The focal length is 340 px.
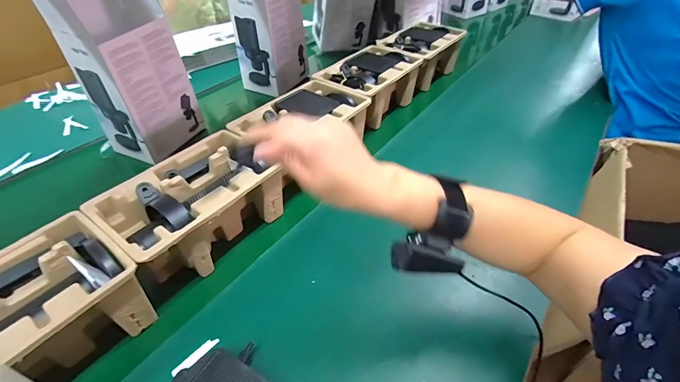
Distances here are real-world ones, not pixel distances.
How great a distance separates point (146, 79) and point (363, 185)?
1.668ft

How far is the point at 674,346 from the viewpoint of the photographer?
19.8 centimetres

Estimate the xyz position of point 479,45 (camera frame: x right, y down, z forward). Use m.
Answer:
(0.593, -0.618, 1.442)

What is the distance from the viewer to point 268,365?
16.24 inches

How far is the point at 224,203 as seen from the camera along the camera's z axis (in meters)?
0.427

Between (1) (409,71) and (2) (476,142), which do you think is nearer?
(1) (409,71)

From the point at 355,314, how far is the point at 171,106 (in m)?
0.519

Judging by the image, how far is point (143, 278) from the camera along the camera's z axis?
45.6cm

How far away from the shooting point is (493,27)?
1.469 metres

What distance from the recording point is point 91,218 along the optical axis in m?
0.413

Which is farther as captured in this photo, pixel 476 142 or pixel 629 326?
pixel 476 142

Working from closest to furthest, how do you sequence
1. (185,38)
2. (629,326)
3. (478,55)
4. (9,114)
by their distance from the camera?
(629,326) → (9,114) → (185,38) → (478,55)

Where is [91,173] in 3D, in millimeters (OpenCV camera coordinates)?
(-483, -34, 660)

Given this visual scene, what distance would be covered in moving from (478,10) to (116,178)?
1.398 metres

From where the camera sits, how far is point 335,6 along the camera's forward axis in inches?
38.00

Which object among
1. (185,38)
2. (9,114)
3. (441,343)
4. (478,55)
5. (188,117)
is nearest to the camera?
(441,343)

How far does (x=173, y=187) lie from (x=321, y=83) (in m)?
0.348

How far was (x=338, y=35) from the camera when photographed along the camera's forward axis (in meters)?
1.029

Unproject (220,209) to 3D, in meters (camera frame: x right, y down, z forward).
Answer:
(-0.149, 0.024, 0.423)

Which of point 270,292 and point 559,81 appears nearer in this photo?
point 270,292

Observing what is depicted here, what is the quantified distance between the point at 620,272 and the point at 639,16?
29.21 inches

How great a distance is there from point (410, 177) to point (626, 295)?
0.575ft

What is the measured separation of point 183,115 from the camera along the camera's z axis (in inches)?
27.12
